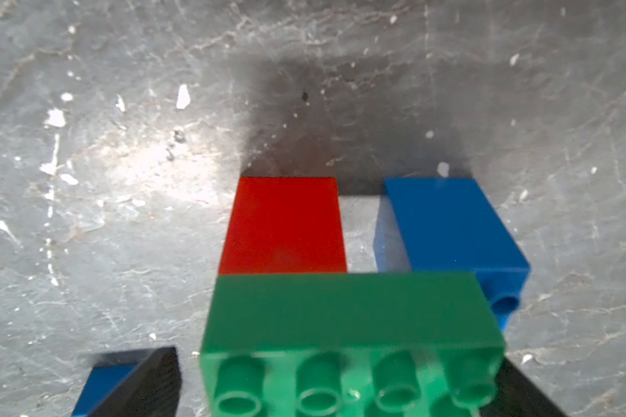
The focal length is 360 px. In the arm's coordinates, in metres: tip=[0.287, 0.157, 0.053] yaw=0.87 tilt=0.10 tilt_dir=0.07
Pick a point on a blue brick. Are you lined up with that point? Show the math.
Blue brick: at (452, 226)
Going straight down, the gripper lands at: (336, 366)
Offset right in the image ≈ 0.036 m
Offset up in the image ≈ 0.022 m
Image right, in the arm's axes = (cos(yaw), sin(yaw)) = (cos(0.87), sin(0.87)) = (0.645, 0.764)
Image up, in the arm's axes = (-sin(yaw), cos(yaw)) = (-0.764, 0.645)
Move = offset right × image right + offset up × image up = 0.036 × (0.645, 0.764) + 0.022 × (-0.764, 0.645) = (0.006, 0.042) m
Goal = tip + move = (0.287, 0.157) + (0.006, 0.042) = (0.293, 0.199) m
Length of the move = √(0.006² + 0.042²) = 0.042 m
Lined up (within 0.02 m)? 0.042 ≥ 0.02, so no
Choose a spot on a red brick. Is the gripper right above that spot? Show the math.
Red brick: at (282, 226)
Going straight down, the gripper lands at: (336, 366)
Offset right in the image ≈ -0.014 m
Offset up in the image ≈ 0.024 m
Image right, in the arm's axes = (cos(yaw), sin(yaw)) = (cos(0.87), sin(0.87)) = (0.645, 0.764)
Image up, in the arm's axes = (-sin(yaw), cos(yaw)) = (-0.764, 0.645)
Move = offset right × image right + offset up × image up = -0.014 × (0.645, 0.764) + 0.024 × (-0.764, 0.645) = (-0.027, 0.005) m
Goal = tip + move = (0.287, 0.157) + (-0.027, 0.005) = (0.260, 0.162) m
Length of the move = √((-0.027)² + 0.005²) = 0.027 m
Lined up (within 0.02 m)? 0.027 ≥ 0.02, so no
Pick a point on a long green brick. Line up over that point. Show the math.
Long green brick: at (354, 340)
Going straight down, the gripper lands at: (336, 366)
Offset right in the image ≈ 0.004 m
Offset up in the image ≈ 0.025 m
Image right, in the arm's axes = (cos(yaw), sin(yaw)) = (cos(0.87), sin(0.87)) = (0.645, 0.764)
Image up, in the arm's axes = (-sin(yaw), cos(yaw)) = (-0.764, 0.645)
Move = offset right × image right + offset up × image up = 0.004 × (0.645, 0.764) + 0.025 × (-0.764, 0.645) = (-0.017, 0.019) m
Goal = tip + move = (0.287, 0.157) + (-0.017, 0.019) = (0.270, 0.176) m
Length of the move = √((-0.017)² + 0.019²) = 0.025 m
Lined up before moving (within 0.02 m)? 0.025 ≥ 0.02, so no
